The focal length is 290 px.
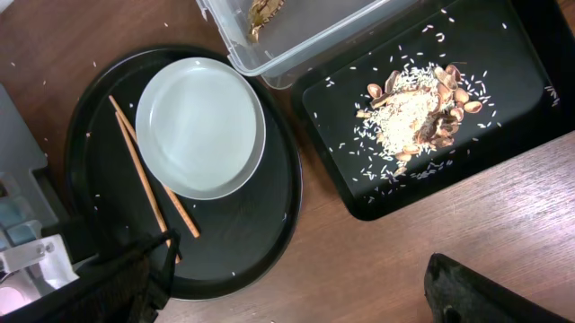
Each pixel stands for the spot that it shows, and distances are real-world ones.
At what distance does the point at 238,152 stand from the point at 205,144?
50 millimetres

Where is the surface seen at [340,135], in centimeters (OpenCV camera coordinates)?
(6.9, -3.2, 36.8)

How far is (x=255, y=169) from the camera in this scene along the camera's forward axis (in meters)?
0.375

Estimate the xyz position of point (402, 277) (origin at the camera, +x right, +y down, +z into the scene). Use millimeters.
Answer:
(153, 153, 380)

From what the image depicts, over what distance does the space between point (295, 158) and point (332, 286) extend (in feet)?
0.614

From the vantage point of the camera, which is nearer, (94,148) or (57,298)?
(57,298)

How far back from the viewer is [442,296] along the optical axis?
85 mm

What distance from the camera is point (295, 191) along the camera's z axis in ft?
1.254

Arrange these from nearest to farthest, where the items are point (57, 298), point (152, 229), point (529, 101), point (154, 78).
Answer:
point (57, 298) → point (529, 101) → point (154, 78) → point (152, 229)

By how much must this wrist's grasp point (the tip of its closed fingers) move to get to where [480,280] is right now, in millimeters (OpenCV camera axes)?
(49, -5, -22)

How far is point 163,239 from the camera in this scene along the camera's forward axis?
1.108ft

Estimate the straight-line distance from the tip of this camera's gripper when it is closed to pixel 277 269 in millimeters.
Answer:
341

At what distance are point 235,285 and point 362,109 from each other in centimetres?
30.0

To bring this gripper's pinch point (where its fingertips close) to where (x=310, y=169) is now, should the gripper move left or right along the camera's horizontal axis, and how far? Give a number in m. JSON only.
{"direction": "right", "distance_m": 0.034}

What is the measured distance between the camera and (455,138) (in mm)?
342

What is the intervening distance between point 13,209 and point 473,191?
607 millimetres

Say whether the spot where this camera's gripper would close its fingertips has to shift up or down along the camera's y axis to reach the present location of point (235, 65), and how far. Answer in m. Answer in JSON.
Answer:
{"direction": "up", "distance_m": 0.126}

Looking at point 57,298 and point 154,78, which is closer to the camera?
point 57,298

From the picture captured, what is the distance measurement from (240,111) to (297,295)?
0.269m

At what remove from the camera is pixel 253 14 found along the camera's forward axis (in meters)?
0.350

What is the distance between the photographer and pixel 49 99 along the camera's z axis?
0.451 m

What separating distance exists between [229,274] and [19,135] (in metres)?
0.390

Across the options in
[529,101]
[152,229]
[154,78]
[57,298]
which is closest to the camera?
[57,298]

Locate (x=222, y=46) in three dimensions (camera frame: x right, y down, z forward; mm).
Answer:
(-83, -152, 385)

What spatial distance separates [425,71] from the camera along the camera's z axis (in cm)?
33.8

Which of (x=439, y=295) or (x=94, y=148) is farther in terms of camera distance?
(x=94, y=148)

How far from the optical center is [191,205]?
0.422 meters
